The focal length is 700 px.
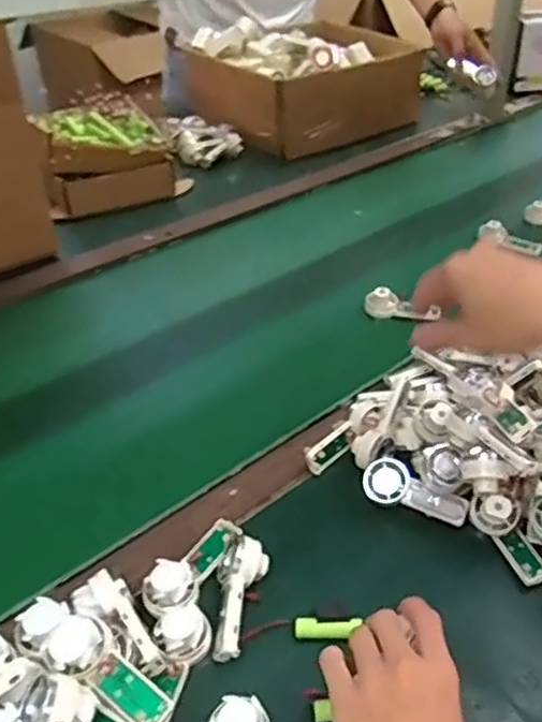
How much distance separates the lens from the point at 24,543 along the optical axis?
29.05 inches

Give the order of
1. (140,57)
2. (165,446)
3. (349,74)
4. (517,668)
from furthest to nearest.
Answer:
(140,57), (349,74), (165,446), (517,668)

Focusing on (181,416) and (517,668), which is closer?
(517,668)

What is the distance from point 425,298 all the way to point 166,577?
280 mm

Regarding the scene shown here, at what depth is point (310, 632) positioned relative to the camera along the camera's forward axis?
506 millimetres

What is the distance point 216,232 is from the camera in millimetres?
1065

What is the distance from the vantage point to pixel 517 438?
537 mm

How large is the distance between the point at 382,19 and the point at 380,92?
30.05 inches

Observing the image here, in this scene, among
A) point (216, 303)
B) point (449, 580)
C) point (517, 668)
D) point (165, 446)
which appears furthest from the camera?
point (216, 303)

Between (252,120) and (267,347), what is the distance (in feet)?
1.321

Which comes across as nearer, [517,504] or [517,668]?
[517,668]

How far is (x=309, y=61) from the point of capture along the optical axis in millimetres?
1167

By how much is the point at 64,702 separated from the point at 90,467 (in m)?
0.431

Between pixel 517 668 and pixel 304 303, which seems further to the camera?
pixel 304 303

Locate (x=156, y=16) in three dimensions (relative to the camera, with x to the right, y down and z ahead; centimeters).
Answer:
(-21.6, -67.7, 143.7)

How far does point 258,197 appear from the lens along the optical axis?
3.601ft

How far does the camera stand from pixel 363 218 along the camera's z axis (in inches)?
47.45

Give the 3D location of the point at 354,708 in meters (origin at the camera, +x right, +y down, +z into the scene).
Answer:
(0.051, 0.206, 0.402)

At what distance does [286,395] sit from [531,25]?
37.21 inches

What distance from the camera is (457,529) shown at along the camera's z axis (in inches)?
22.83

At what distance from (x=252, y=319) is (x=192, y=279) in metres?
0.123

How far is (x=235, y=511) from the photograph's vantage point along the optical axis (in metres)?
0.605

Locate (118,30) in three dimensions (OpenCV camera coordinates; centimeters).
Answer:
(-30.1, -67.8, 150.9)
